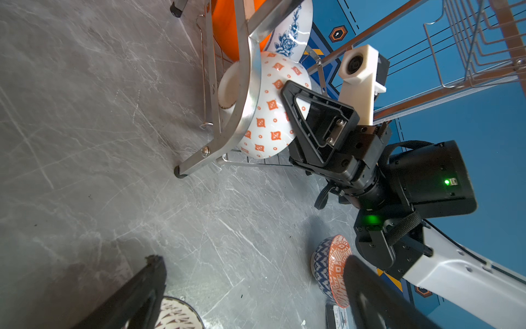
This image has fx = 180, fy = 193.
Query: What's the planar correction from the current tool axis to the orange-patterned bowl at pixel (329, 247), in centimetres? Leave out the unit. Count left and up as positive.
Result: [-13.9, -20.0]
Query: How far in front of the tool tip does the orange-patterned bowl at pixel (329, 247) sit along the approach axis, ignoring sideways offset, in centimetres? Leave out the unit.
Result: 17.6
